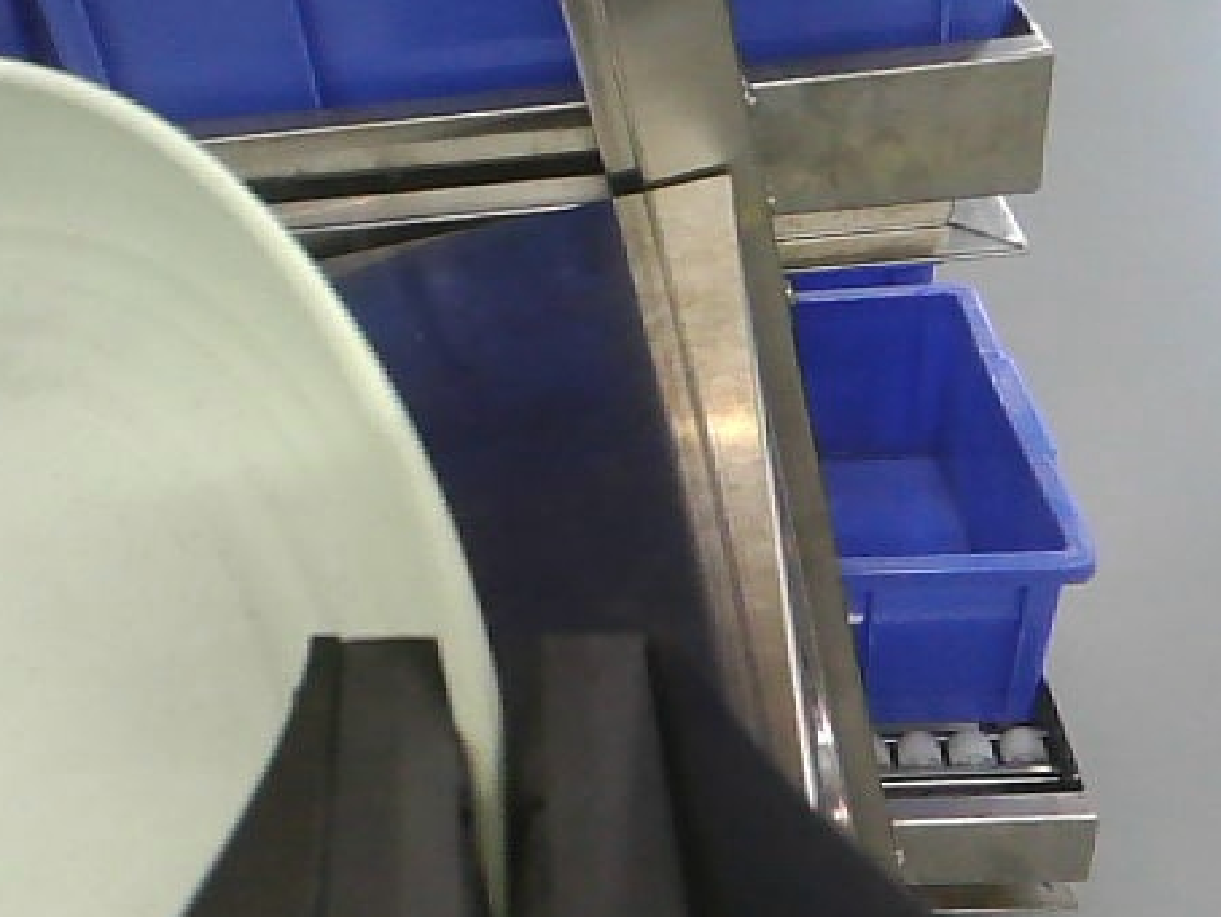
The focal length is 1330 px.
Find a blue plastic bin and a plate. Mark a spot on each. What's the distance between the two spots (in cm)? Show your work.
Blue plastic bin: pixel (961, 531), depth ≈ 112.6 cm
Plate: pixel (28, 450), depth ≈ 17.9 cm
Difference across the image ≈ 47.2 cm
Depth difference = 112.6 - 17.9 = 94.7 cm
Distance = √(difference across the image² + depth difference²) = √(47.2² + 94.7²) = 105.8 cm
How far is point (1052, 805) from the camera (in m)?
0.912
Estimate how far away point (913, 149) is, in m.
0.598
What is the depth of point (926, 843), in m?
0.923
